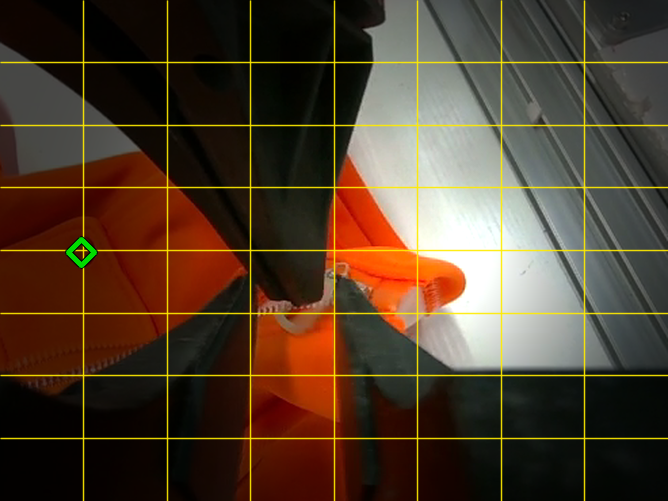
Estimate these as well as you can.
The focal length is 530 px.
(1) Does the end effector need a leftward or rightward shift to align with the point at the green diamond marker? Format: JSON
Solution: {"estimate": "left"}
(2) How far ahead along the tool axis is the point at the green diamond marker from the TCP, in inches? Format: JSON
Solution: {"estimate_in": 3.3}
